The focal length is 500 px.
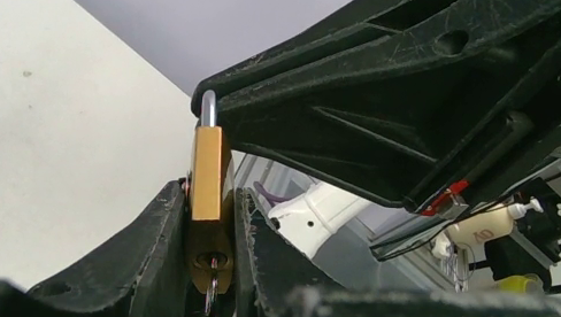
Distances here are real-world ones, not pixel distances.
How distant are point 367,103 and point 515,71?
0.128ft

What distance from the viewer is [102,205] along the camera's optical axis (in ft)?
1.950

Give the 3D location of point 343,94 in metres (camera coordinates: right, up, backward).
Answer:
(0.018, 0.019, -0.146)

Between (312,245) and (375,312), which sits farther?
(312,245)

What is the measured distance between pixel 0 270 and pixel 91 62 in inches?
13.20

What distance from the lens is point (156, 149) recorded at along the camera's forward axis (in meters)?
0.697

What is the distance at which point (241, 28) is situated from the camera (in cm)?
76.3

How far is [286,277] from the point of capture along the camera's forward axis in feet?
0.267

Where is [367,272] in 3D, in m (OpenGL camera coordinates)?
(0.144, -0.193, -0.869)

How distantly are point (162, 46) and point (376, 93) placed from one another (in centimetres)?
72.5

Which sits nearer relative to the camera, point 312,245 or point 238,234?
point 238,234

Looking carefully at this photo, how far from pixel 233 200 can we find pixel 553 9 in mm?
89

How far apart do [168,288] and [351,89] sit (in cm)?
8.0

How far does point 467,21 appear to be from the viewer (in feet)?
0.436

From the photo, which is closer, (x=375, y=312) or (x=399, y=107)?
(x=375, y=312)

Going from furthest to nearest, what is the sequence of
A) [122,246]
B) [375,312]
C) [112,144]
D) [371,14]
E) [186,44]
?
[186,44]
[112,144]
[371,14]
[122,246]
[375,312]

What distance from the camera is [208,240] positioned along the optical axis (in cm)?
11.9

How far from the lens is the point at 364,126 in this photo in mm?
153

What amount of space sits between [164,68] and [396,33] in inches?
29.07

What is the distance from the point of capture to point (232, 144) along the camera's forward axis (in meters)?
0.154

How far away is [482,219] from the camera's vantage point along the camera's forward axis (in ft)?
3.662

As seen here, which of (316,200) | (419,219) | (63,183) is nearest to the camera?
(316,200)

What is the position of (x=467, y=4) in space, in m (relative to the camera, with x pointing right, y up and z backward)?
(0.049, 0.041, -0.135)
